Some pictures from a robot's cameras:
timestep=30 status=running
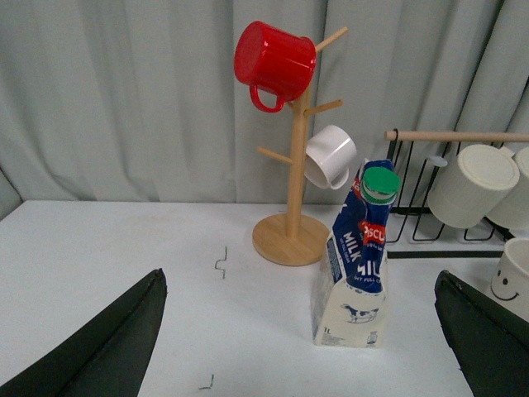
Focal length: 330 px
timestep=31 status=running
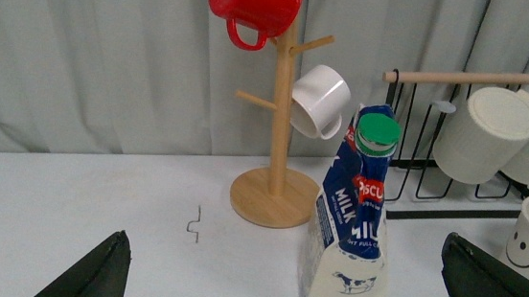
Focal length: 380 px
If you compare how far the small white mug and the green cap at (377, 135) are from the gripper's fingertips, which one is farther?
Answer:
the small white mug
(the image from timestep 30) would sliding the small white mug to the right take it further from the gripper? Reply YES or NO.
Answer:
YES
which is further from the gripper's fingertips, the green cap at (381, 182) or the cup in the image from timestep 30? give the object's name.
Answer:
the cup
